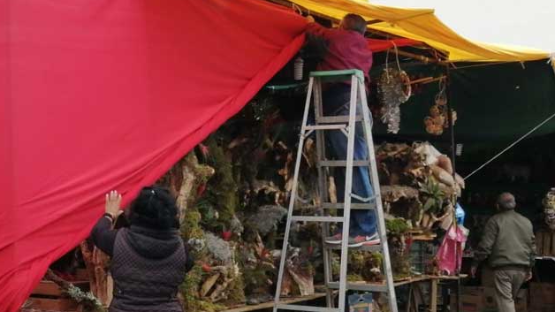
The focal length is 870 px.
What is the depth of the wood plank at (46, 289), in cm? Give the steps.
Endpoints: (32, 291), (62, 294)
Real span ≈ 22.3 cm
Span in the image = √((62 − 32)² + (294 − 291)²) = 30 px
Distance from the camera = focal length × real span / span in the image = 870 × 22.3 / 30 = 646.7 cm
